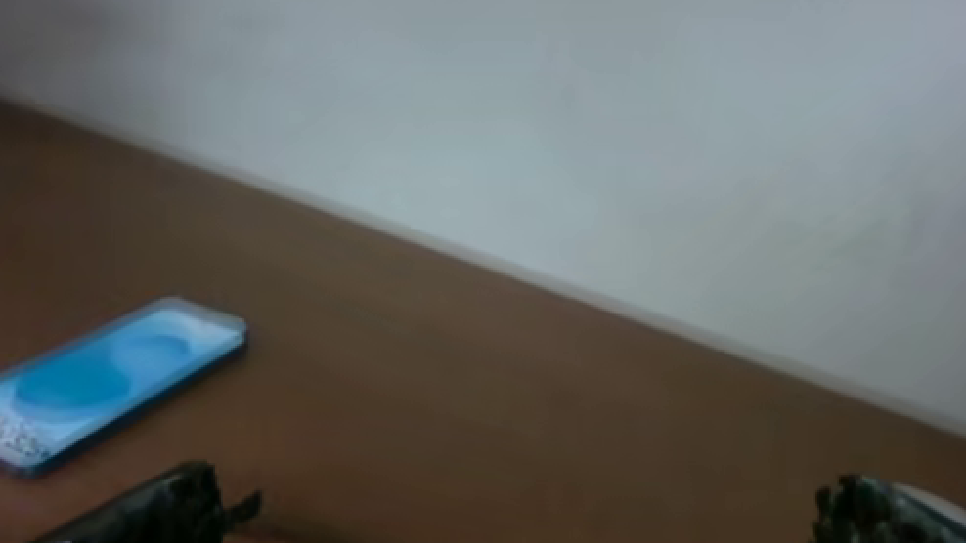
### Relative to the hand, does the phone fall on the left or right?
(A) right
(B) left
(B) left

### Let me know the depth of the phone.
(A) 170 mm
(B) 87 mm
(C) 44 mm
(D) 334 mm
(D) 334 mm

